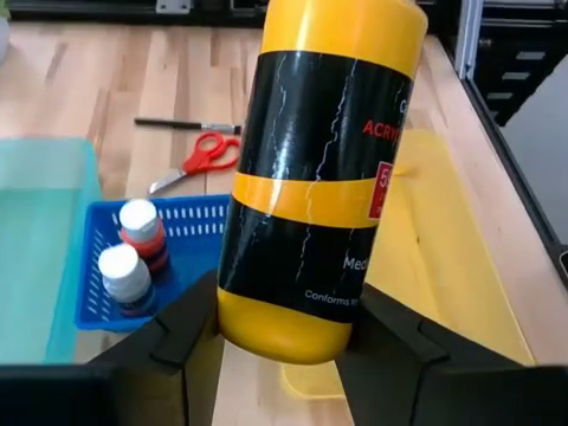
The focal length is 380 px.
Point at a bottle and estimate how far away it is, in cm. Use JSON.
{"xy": [340, 49], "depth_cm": 6.9}
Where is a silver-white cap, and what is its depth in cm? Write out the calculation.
Pixel: (140, 220)
Edge pixels: (139, 199), (139, 241)
Apparent span = 241 - 199 = 42 px
Real span: about 3.2 cm
Depth = focal length * real span / apparent span = 380 * 3.2 / 42 = 29.0 cm
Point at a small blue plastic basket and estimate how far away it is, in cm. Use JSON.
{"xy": [193, 214], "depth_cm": 36.2}
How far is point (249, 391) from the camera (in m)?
0.316
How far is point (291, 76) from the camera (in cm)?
7.3
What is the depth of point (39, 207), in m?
0.400
